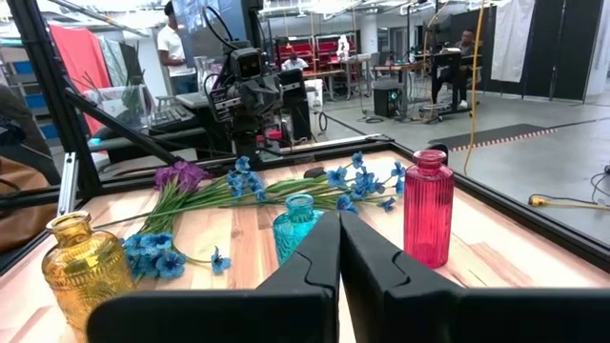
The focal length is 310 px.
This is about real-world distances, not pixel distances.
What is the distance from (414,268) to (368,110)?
200.11 inches

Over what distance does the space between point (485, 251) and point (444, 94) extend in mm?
4987

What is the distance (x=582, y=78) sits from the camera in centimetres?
433.5

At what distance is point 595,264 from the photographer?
0.33m

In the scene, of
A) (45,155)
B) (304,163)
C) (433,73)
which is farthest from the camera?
(433,73)

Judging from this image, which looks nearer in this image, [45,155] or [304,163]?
[304,163]

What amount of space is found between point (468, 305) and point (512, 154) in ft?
11.79

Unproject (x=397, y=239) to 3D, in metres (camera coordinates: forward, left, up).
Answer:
(0.404, -0.116, -0.087)

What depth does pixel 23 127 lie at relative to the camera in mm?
1226

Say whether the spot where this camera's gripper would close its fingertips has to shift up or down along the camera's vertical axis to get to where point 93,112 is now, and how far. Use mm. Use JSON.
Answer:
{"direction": "up", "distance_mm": 146}

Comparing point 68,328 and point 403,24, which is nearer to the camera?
point 68,328

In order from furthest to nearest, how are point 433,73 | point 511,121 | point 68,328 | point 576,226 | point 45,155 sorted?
point 433,73, point 511,121, point 576,226, point 45,155, point 68,328

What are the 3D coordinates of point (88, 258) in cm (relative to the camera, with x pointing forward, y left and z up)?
(26.9, 19.6, -7.6)

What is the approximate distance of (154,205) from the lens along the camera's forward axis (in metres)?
0.57

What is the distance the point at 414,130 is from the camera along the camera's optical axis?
3.95 meters

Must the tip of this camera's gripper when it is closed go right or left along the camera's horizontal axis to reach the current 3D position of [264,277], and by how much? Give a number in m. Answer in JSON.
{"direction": "left", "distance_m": 0.063}

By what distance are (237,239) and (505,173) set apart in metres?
2.86

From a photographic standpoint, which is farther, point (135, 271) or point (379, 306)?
point (135, 271)

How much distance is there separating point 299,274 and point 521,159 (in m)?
3.49

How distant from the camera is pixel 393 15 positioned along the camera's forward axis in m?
4.77

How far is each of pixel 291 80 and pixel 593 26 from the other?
18.048ft

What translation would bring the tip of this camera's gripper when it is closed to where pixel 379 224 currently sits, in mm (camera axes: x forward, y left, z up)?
(333, -90, -55)

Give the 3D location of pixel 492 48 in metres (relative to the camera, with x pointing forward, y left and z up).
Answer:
(4.987, -2.989, 2.048)

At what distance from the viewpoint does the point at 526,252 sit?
352mm

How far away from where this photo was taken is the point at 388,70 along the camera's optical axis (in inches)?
183.53

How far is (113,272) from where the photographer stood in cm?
29.2

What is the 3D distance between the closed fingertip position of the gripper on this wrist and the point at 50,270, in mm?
286
